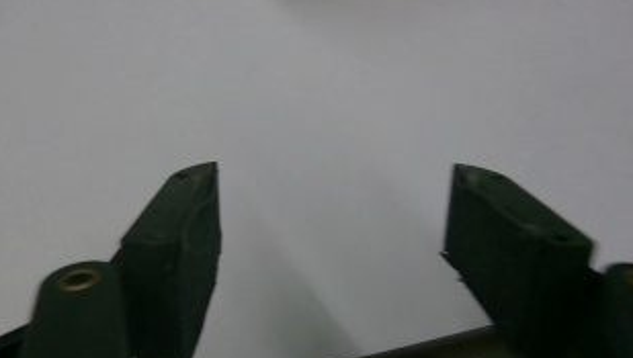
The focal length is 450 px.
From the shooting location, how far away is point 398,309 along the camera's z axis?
14.6 centimetres

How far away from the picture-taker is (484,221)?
0.283 ft

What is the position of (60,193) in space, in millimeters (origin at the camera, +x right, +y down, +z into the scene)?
(-94, 5, 158)

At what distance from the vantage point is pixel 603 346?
0.065 metres

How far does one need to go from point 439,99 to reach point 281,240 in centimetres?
10.1

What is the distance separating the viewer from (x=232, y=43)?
214 millimetres

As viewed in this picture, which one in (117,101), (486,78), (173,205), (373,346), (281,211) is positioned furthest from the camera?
(486,78)

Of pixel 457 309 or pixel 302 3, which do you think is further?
pixel 302 3

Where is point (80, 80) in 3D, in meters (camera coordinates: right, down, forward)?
(-0.104, -0.044, 0.191)

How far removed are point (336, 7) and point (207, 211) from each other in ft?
0.618

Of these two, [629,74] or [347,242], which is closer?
[347,242]

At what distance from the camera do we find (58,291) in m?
0.062

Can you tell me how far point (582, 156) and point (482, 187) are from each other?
0.427 ft

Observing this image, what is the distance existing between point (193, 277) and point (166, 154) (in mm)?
109

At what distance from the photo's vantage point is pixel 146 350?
69mm

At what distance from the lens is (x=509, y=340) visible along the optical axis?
0.265 feet

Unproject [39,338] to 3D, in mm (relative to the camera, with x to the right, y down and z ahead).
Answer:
(-35, 20, 54)

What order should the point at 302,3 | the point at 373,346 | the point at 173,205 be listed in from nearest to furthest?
1. the point at 173,205
2. the point at 373,346
3. the point at 302,3

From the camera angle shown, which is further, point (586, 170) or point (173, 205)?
point (586, 170)

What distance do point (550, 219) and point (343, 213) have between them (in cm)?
9.2

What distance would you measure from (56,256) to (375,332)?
0.352ft

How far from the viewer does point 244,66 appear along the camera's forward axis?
0.205m

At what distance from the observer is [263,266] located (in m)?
0.150
